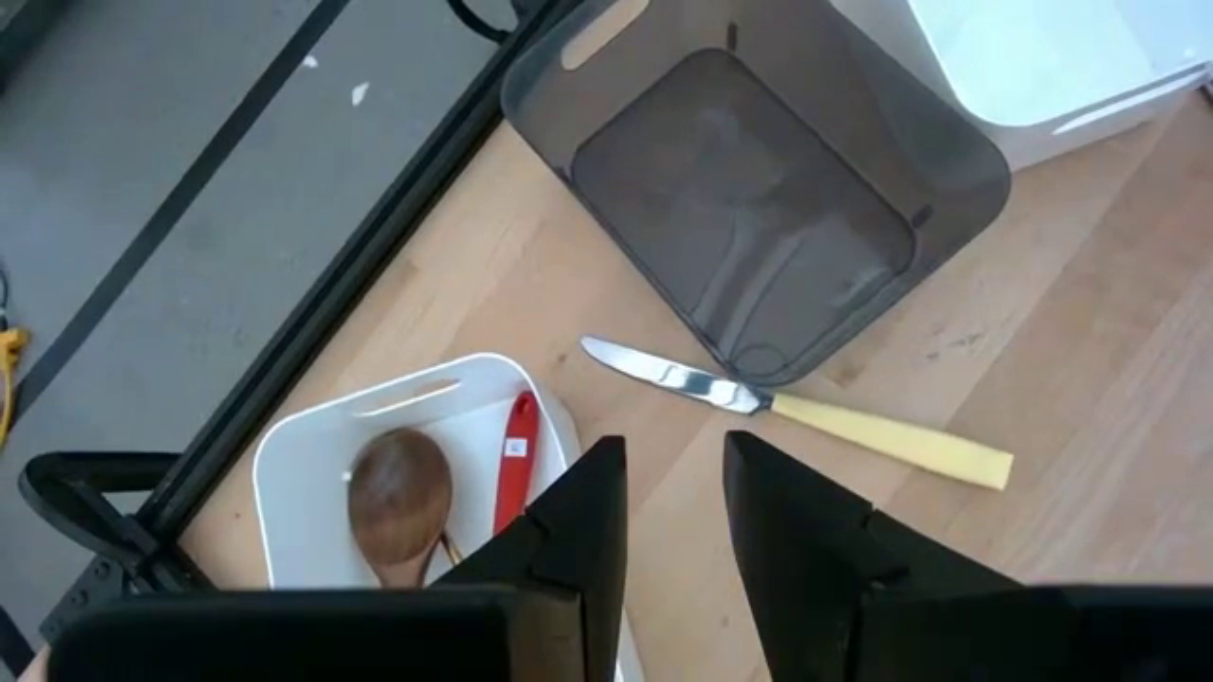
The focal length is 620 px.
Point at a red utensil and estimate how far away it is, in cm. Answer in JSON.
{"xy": [520, 442], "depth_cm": 29.5}
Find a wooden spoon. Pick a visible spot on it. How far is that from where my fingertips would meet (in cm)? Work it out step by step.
Where the fingertips would meet: at (668, 454), depth ≈ 11.0 cm
Wooden spoon: at (398, 502), depth ≈ 30.9 cm
Ahead = object depth - fingertip depth = 30.9 - 11.0 = 19.9 cm
Right of the fingertips ≈ -11.7 cm
Down from the fingertips ≈ 6.0 cm
Distance = √(ahead² + right² + down²) = √(19.9² + (-11.7)² + 6.0²) = 23.9 cm
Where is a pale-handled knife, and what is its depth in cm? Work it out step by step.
Location: (937, 451)
Edge pixels: (582, 344), (1010, 474)
Size in the image = √((1010 - 582)² + (474 - 344)²) = 447 px
Physical size ≈ 21.2 cm
Distance = focal length · physical size / size in the image = 620 · 21.2 / 447 = 29.4 cm
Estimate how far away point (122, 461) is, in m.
0.39
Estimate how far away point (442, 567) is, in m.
0.31
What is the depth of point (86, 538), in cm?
32.4
